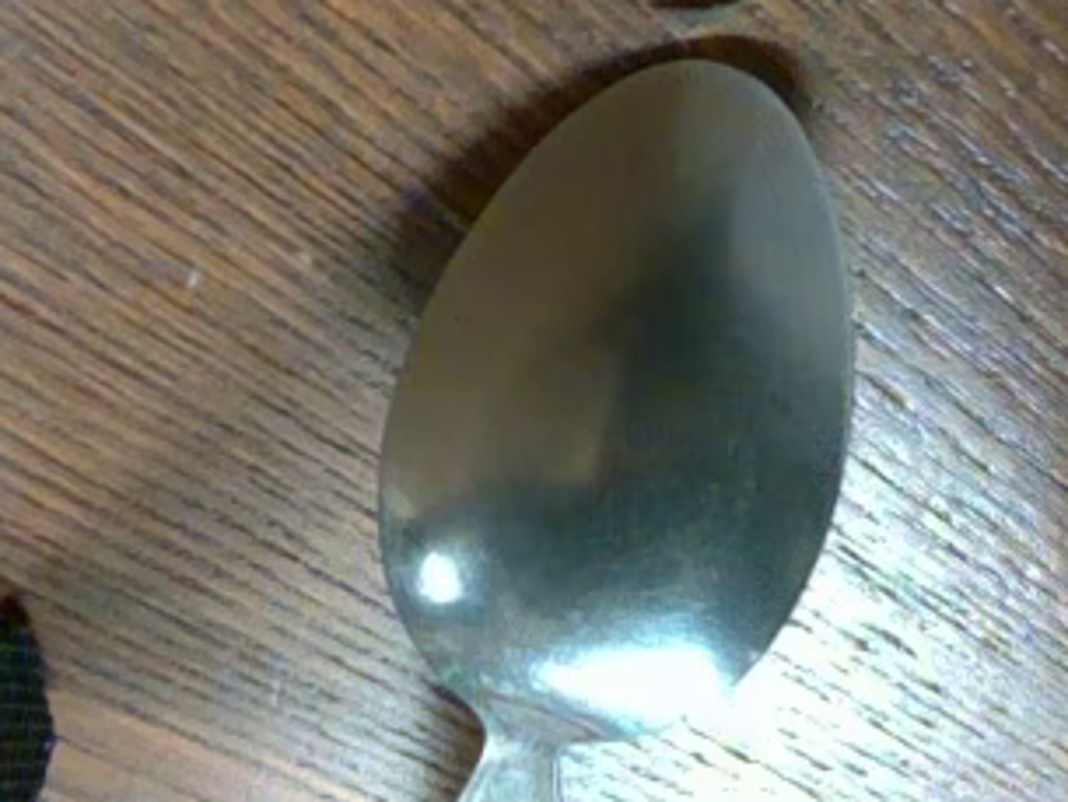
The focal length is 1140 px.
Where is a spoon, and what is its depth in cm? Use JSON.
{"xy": [625, 393], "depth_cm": 6.6}
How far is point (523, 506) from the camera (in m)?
0.068
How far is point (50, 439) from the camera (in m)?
0.085
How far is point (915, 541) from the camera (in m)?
0.090
